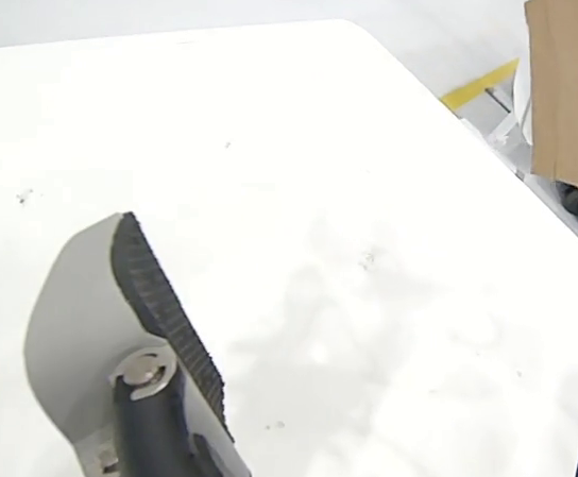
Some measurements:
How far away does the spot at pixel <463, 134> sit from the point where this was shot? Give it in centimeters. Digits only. 75.4
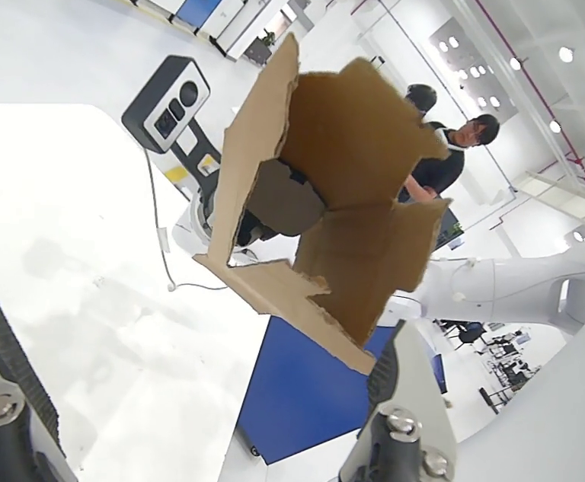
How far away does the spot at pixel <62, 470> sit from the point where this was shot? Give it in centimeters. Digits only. 6.2
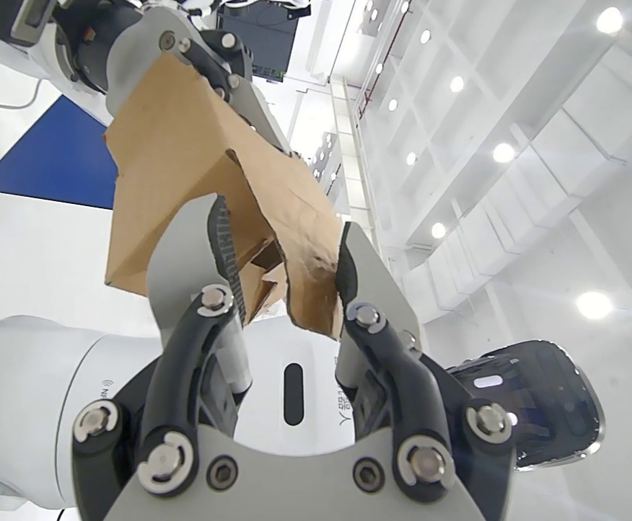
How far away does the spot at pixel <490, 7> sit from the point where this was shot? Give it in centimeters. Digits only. 502.9
